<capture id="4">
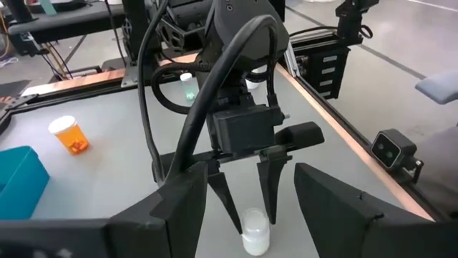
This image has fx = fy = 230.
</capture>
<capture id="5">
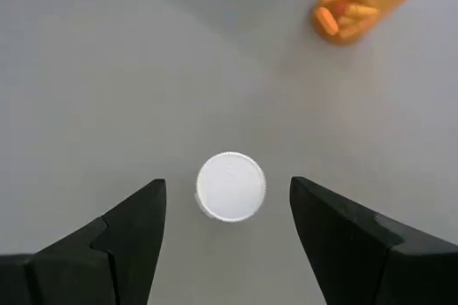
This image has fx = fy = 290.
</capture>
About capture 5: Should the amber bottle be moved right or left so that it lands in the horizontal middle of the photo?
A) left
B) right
A) left
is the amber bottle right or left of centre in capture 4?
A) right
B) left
B) left
